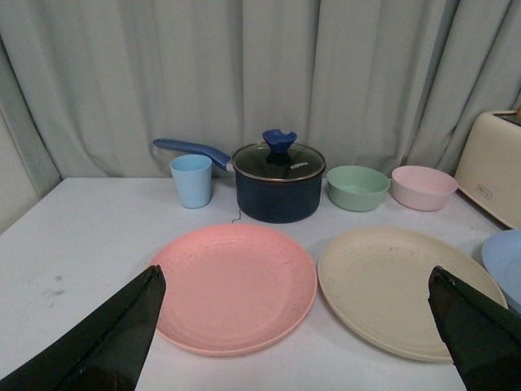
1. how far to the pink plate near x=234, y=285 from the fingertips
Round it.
36 cm.
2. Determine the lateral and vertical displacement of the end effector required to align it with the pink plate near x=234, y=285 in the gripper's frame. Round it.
4 cm to the left; 25 cm down.
